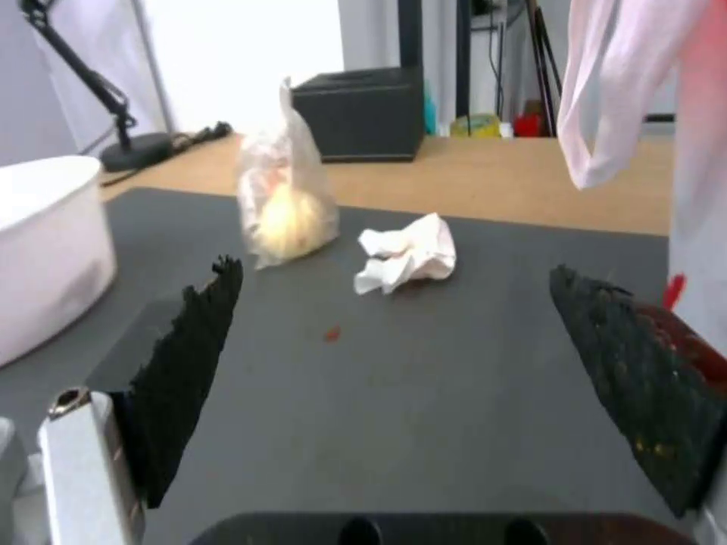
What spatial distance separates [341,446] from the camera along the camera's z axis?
0.229 meters

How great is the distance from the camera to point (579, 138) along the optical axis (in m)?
0.180

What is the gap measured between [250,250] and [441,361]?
0.232m

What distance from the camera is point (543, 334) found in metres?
0.275

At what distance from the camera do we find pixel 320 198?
0.403 metres

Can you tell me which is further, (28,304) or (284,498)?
(28,304)

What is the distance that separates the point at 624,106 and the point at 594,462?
0.157 m

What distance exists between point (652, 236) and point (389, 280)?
0.256 metres

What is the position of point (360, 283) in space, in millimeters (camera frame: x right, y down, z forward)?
(-4, 8, 335)

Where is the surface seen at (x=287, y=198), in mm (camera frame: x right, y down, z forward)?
(-79, -56, 373)

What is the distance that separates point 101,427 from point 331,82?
60.4cm

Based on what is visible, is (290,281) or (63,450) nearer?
(63,450)

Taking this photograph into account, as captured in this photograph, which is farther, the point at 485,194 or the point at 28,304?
the point at 485,194

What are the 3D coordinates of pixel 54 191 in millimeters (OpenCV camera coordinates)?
(-373, -73, 437)

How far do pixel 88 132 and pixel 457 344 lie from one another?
130.2 centimetres

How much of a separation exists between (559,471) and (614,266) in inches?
7.33

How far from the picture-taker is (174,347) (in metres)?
0.084

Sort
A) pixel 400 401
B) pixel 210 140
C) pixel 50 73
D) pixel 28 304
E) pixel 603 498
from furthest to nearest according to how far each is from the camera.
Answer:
1. pixel 50 73
2. pixel 210 140
3. pixel 28 304
4. pixel 400 401
5. pixel 603 498

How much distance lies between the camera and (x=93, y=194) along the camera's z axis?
373 mm

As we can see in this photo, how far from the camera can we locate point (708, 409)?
0.228 ft

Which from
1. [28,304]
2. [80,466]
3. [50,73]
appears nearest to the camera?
[80,466]

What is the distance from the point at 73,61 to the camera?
0.755m

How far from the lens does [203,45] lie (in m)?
0.864
